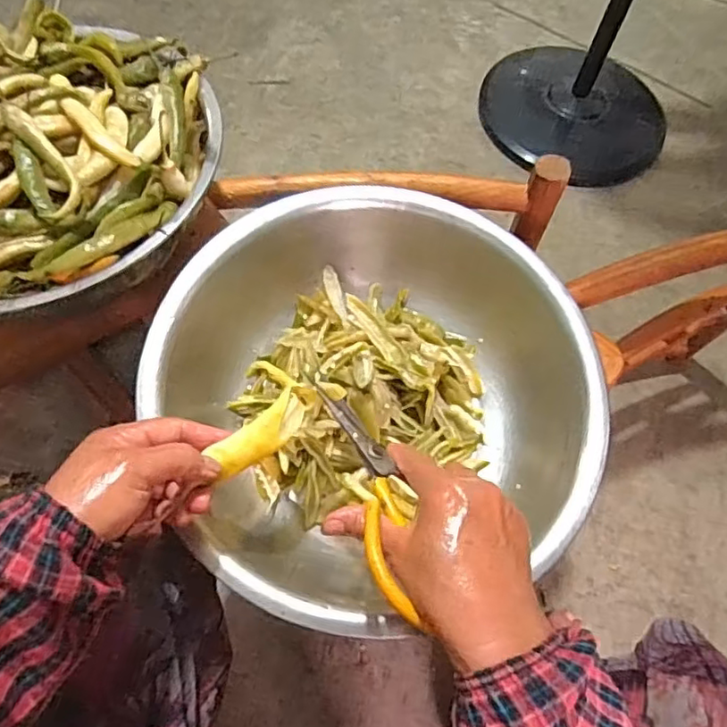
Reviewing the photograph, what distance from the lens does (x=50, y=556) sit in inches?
11.36

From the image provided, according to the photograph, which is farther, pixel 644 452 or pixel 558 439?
pixel 644 452

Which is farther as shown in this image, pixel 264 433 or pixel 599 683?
pixel 264 433

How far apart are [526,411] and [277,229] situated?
10.62 inches

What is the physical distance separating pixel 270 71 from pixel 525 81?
55.9 centimetres

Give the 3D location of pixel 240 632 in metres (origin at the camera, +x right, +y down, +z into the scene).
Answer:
(-0.161, 0.352, 0.792)

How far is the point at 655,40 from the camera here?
1442 mm

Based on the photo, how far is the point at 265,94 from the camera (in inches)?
50.78

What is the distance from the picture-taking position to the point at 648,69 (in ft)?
4.655

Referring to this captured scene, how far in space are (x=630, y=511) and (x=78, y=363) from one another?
79.6cm

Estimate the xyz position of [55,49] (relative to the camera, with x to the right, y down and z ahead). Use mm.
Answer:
(-309, -315, 607)

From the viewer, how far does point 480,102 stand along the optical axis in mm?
1315

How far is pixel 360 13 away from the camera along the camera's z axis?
146.5 cm

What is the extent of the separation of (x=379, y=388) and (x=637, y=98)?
1.107 metres

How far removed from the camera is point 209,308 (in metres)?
0.501

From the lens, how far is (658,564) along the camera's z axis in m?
0.888

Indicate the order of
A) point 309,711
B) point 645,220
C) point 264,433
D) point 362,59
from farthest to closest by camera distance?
point 362,59 → point 645,220 → point 309,711 → point 264,433

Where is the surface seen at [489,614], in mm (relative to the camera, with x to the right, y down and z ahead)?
(67, 133, 322)

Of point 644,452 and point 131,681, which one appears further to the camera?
point 644,452

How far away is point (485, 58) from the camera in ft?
4.538

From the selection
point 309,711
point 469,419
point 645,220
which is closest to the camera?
point 469,419

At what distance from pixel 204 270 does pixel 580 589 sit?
2.318 ft

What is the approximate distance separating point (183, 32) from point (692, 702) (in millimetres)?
1533
